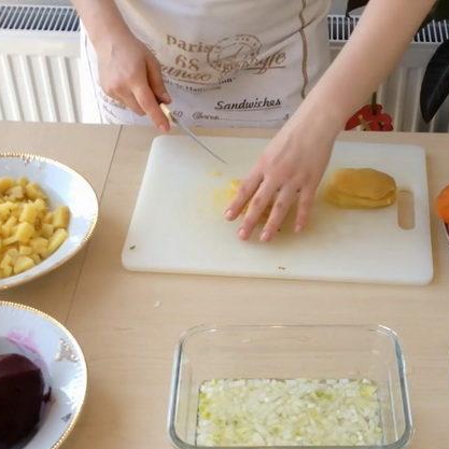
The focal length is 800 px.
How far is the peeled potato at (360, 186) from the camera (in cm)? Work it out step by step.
Edges: (325, 188), (397, 188)
True span ≈ 10.3 cm
Span in pixels = 397 - 325 = 72 px
Depth = focal length * true span / span in pixels = 800 * 10.3 / 72 = 114.4 cm
